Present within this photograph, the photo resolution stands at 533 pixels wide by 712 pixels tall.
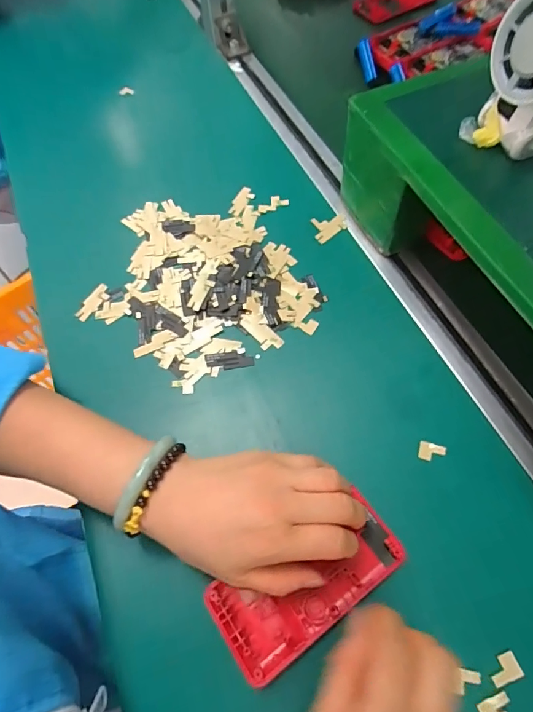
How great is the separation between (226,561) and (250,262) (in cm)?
26.0

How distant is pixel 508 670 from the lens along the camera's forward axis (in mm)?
262

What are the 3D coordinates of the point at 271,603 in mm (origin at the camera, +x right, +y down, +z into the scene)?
(3, 157, 283)

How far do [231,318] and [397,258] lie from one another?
0.541 feet

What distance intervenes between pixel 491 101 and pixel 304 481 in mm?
291

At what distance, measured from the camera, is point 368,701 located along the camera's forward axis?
203 mm

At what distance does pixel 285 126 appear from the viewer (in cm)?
50.9

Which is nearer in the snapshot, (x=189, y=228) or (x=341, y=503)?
(x=341, y=503)

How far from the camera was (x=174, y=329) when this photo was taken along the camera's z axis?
1.260 feet

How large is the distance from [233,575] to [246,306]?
214 millimetres

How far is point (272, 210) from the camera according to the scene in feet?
1.459

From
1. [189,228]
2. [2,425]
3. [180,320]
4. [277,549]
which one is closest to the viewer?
[277,549]

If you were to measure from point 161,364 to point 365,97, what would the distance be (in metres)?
0.276

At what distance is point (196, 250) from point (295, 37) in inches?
16.27

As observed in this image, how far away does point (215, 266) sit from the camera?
413 mm

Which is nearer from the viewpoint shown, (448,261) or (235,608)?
(235,608)

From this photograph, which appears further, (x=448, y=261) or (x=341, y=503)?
(x=448, y=261)

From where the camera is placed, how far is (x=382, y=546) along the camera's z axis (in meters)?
0.295

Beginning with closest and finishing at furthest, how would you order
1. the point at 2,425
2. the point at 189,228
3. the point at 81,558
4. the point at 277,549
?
the point at 277,549 < the point at 2,425 < the point at 81,558 < the point at 189,228

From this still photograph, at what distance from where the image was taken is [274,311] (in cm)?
38.6

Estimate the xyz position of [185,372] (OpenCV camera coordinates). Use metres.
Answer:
(-0.068, 0.014, 0.367)

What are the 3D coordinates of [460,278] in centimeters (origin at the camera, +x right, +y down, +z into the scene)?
(17.9, -7.1, 40.2)

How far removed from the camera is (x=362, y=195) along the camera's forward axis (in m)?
0.419
